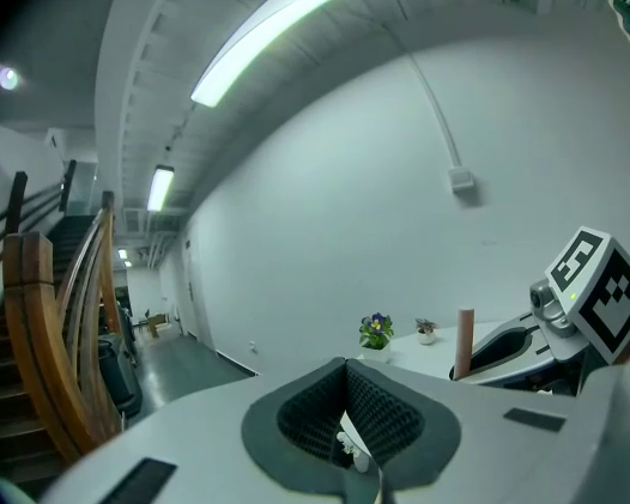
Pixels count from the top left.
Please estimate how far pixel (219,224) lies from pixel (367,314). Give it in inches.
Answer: About 71.7 in.
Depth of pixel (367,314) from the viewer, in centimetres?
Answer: About 85.3 cm.
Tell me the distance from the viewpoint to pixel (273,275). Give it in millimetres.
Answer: About 1324 mm.
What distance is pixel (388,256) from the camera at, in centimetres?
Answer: About 78.2 cm.
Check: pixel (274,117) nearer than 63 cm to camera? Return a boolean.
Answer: False
